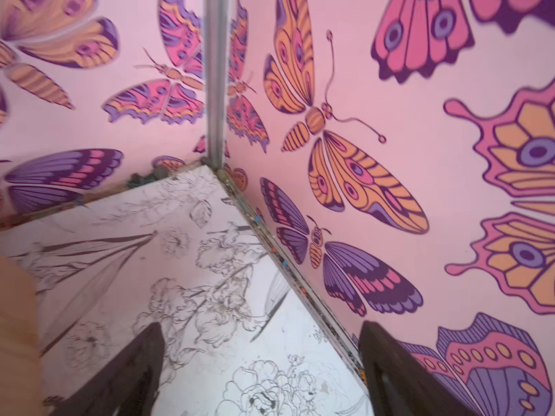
Given the spot at (198, 392) and the spot at (496, 357), return the one farther from the camera.
a: the spot at (198, 392)
b: the spot at (496, 357)
=> a
Given the spot at (149, 53) and the spot at (376, 59), return the one farther from the camera.
a: the spot at (149, 53)
b: the spot at (376, 59)
=> a
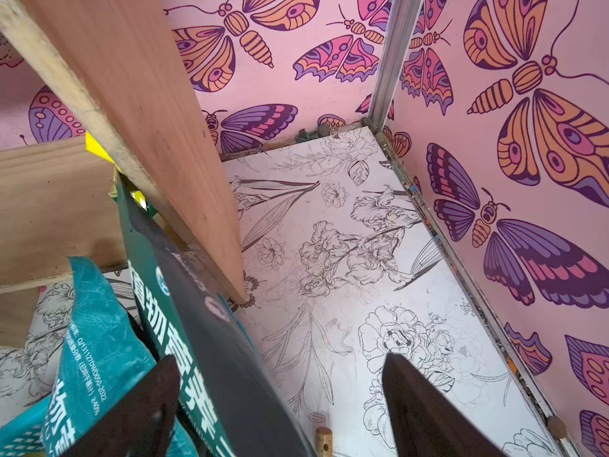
Given the spot at (113, 38) and the spot at (323, 351), return the one farther from the camera.
a: the spot at (113, 38)
b: the spot at (323, 351)
=> b
Given the spot at (330, 99) and the spot at (124, 207), return the one farther from the camera.
a: the spot at (330, 99)
b: the spot at (124, 207)
=> a
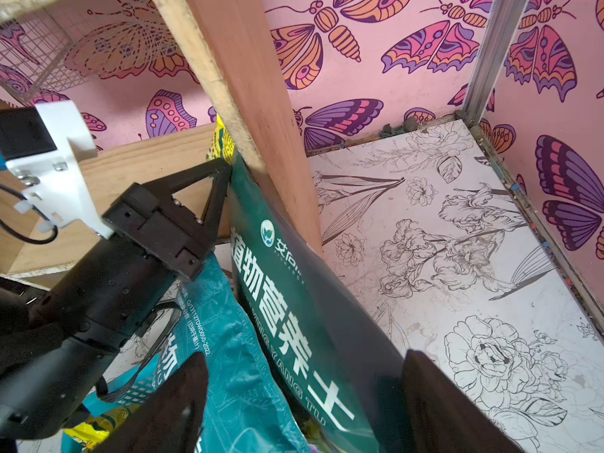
Given the spot at (84, 432) and the spot at (472, 337), return the one farther from the camera.
a: the spot at (84, 432)
b: the spot at (472, 337)
=> b
Given the spot at (415, 387) and the spot at (357, 268), return the one farther from the camera.
a: the spot at (357, 268)
b: the spot at (415, 387)
=> a
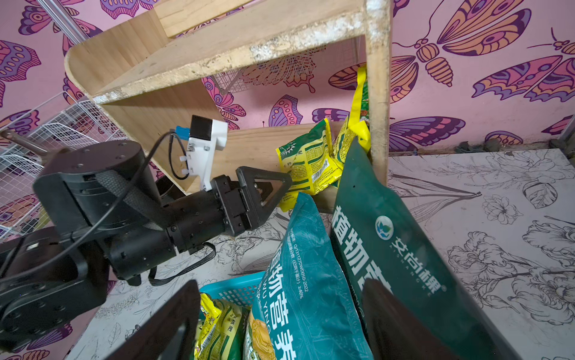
Given the spot at (316, 37) and the spot at (167, 250), return the one farther from the camera.
a: the spot at (316, 37)
b: the spot at (167, 250)
=> b
Given the spot at (249, 181) and the spot at (240, 253), return the one farther from the camera.
a: the spot at (249, 181)
b: the spot at (240, 253)
=> b
